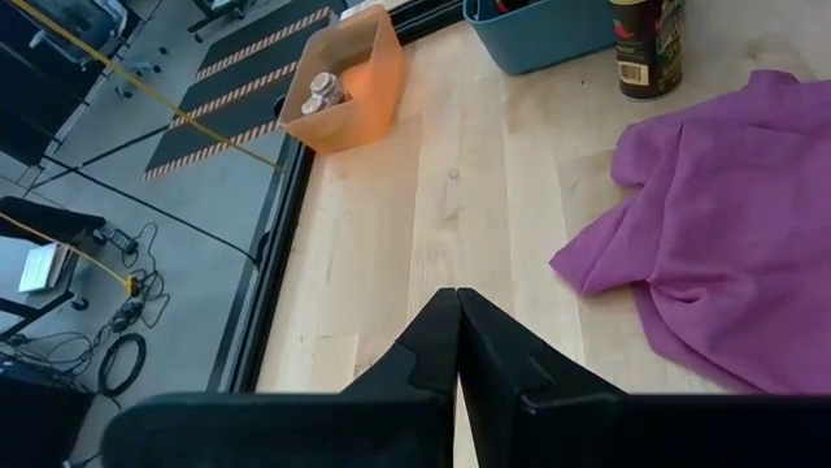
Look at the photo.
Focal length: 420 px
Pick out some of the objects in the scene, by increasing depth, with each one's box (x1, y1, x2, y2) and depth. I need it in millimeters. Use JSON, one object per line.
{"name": "purple cloth", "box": [551, 72, 831, 394], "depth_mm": 256}
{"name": "black can", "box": [610, 0, 684, 100], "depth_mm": 310}
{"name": "blue plastic bin", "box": [464, 0, 617, 75], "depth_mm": 398}
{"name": "orange plastic bin", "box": [279, 5, 405, 153], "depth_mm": 601}
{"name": "coiled black cable", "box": [97, 333, 147, 398], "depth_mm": 2050}
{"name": "black floor mat", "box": [144, 0, 344, 179], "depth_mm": 3006}

